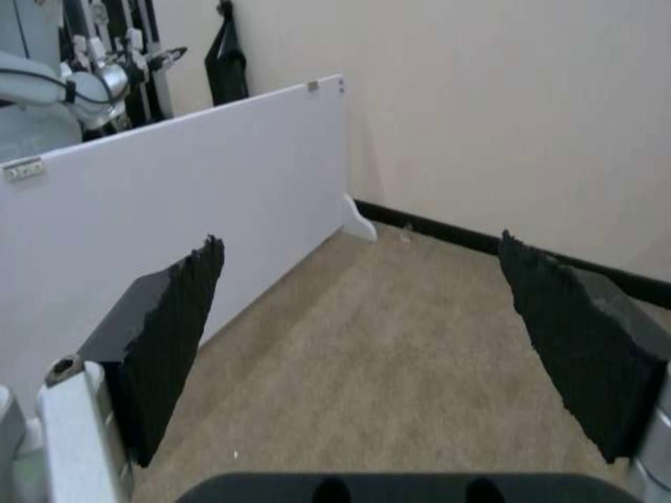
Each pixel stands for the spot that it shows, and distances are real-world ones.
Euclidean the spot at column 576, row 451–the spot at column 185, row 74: 188.2 centimeters
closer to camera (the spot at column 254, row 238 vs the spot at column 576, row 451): the spot at column 576, row 451
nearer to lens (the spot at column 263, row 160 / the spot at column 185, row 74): the spot at column 263, row 160
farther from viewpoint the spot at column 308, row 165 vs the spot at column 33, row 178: the spot at column 308, row 165
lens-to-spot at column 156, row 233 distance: 66.5 centimeters
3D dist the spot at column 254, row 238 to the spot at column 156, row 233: 26.0 centimeters
